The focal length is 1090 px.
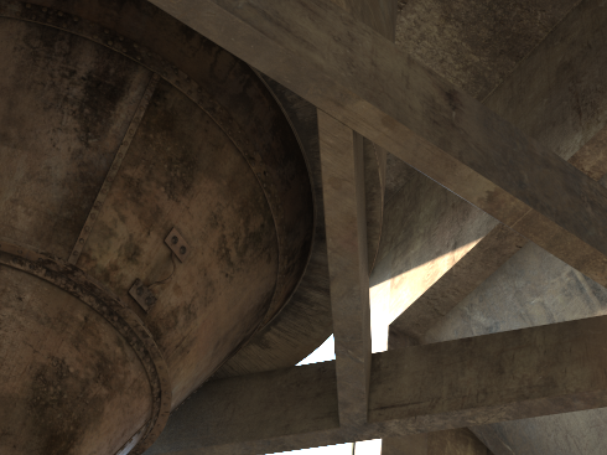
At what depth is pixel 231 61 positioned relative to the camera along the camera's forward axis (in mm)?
6199

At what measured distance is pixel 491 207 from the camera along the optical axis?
5918mm

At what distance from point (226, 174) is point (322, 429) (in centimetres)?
210

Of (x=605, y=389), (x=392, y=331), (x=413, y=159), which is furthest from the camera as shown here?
(x=392, y=331)

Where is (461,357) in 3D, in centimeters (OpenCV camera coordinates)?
(108, 88, 738)

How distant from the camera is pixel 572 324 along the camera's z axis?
23.9 feet

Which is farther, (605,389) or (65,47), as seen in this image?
(605,389)

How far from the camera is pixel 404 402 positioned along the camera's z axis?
7247mm

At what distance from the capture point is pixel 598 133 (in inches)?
392

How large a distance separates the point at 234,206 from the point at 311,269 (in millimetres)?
1202

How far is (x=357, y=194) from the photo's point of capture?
6.09 meters

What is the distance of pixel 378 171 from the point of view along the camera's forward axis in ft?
21.8

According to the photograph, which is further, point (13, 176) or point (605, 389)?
point (605, 389)

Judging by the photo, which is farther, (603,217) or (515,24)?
(515,24)

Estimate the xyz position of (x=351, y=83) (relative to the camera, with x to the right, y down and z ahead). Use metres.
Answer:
(0.24, -0.70, 5.59)

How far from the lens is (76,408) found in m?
5.36

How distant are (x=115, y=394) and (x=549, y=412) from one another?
2.94 metres

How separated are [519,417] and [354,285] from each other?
5.14 feet

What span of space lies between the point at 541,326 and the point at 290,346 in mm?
1765

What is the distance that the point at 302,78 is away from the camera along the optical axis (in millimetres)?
5521

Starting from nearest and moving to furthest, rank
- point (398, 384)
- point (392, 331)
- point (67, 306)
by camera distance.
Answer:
point (67, 306)
point (398, 384)
point (392, 331)

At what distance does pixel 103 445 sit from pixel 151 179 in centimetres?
140

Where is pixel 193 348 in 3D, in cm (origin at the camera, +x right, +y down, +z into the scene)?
(-62, 68, 611)
